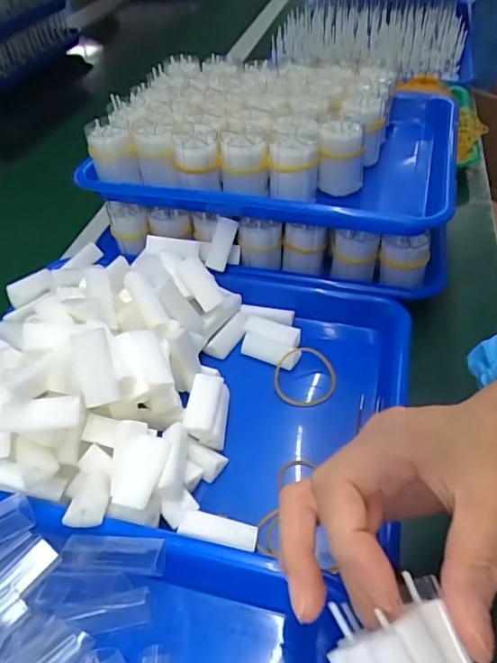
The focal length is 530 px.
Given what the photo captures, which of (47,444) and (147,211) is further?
(147,211)

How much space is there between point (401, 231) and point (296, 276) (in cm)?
9.5

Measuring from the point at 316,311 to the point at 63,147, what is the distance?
82.2 centimetres

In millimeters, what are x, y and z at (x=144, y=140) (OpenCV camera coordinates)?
(-87, -159, 440)

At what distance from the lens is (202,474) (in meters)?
0.345

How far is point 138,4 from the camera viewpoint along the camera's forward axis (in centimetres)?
160.2

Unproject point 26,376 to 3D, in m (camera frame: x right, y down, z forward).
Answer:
(-0.129, 0.026, 0.307)

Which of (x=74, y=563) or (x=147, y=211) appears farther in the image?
(x=147, y=211)

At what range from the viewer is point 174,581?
29.9 centimetres

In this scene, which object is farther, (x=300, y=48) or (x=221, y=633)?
(x=300, y=48)

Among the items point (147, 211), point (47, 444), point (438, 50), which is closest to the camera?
point (47, 444)

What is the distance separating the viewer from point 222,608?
0.957ft

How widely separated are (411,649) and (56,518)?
0.210m

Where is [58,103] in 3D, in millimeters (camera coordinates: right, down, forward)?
(-367, -442, 1023)

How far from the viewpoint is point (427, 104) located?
21.46 inches

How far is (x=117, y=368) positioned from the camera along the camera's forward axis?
12.63 inches

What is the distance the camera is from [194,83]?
1.691 ft

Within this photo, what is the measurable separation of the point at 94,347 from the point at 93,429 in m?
0.058

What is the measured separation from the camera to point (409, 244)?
43.0 cm

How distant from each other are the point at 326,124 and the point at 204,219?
13.0 cm

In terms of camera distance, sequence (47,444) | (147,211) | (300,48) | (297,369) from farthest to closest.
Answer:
(300,48) > (147,211) > (297,369) > (47,444)

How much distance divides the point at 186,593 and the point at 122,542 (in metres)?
0.046

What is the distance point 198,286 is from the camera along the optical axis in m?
0.422
